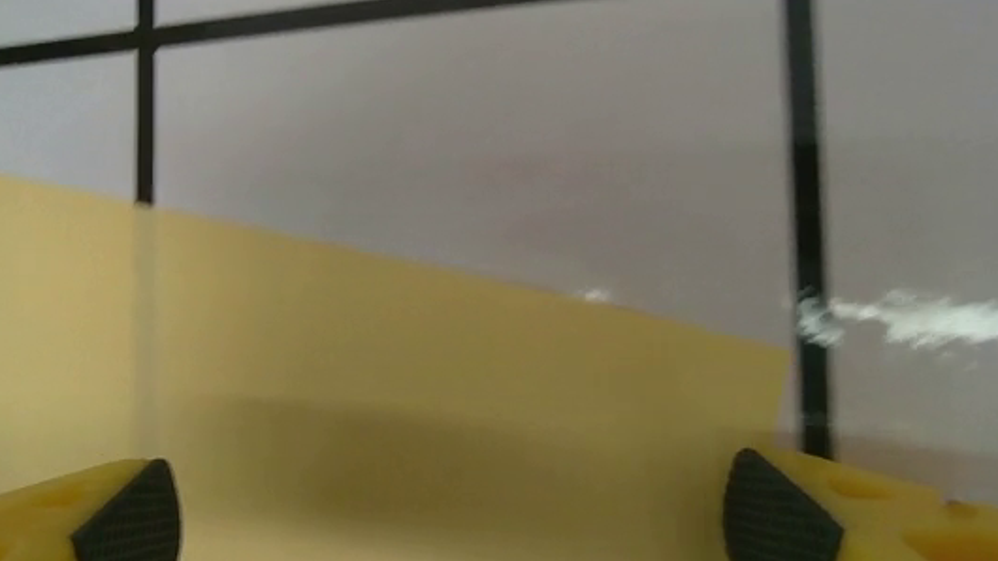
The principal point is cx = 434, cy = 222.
Give the coordinates of the white scuff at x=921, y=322 relative to where the fingertips meet when the gripper is closed, in mm, camera axes x right, y up, z backward.
(57, 22, 4)

